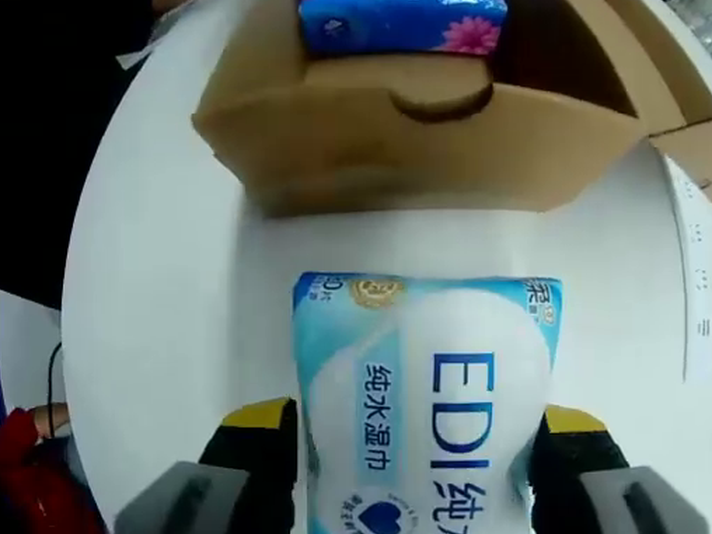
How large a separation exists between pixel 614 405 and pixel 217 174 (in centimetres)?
31.0

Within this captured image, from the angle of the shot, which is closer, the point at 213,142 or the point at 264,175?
the point at 213,142

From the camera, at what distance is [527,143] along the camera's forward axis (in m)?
0.084

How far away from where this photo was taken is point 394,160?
104 millimetres

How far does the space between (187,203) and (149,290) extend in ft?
0.224

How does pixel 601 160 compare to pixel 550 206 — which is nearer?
pixel 601 160

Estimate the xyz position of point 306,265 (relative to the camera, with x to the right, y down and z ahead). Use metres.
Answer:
(-0.028, -0.001, 0.162)

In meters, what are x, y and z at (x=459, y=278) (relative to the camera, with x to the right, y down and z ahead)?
(0.054, 0.006, 0.148)

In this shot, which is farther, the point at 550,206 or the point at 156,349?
the point at 156,349

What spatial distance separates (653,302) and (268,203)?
25.4 cm

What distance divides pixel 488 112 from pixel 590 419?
4.16 inches

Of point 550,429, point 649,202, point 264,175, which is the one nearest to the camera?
point 550,429

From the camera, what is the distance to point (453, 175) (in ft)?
0.377

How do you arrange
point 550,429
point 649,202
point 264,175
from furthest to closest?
point 649,202 → point 264,175 → point 550,429

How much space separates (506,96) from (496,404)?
88 mm

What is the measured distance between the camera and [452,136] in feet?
0.284

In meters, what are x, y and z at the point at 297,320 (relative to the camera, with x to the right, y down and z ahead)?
(-0.020, 0.018, 0.098)

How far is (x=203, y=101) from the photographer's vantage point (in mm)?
77

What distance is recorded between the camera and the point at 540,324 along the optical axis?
7.6cm

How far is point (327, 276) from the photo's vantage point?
0.340 ft

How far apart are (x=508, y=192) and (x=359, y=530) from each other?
0.155 m

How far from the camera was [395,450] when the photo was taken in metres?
0.074

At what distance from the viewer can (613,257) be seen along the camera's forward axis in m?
0.136
